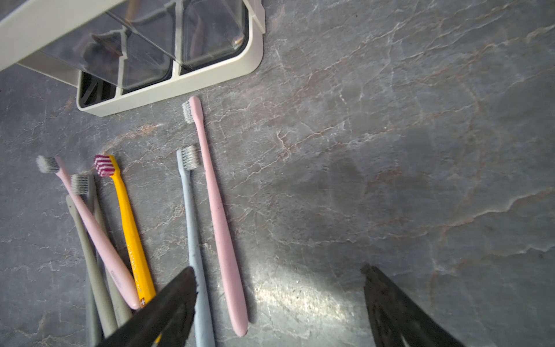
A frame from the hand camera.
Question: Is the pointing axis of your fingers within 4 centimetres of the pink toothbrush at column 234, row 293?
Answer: no

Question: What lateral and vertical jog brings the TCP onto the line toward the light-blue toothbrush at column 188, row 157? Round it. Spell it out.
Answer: left: eight centimetres, up: two centimetres

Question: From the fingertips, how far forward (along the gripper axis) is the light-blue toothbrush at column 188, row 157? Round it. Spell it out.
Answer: ten centimetres

